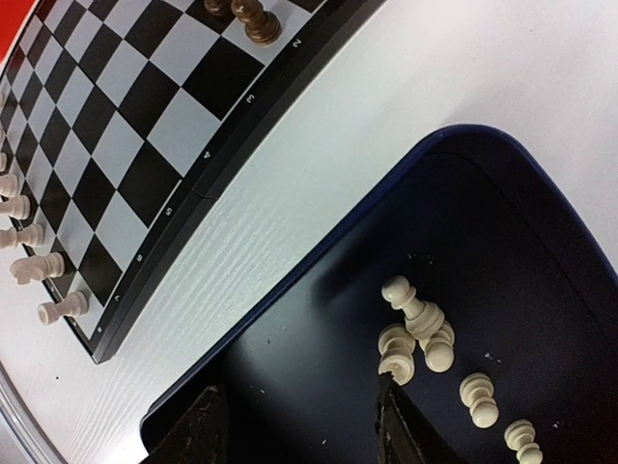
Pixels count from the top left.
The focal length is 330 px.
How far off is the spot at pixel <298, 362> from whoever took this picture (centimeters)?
15.3 cm.
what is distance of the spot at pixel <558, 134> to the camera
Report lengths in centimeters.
11.3 cm.
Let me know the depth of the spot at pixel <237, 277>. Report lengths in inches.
6.3 in.
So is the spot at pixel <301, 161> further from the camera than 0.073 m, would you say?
Yes.
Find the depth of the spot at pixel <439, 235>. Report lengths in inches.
5.2 in.
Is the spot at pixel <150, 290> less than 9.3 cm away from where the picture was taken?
No.
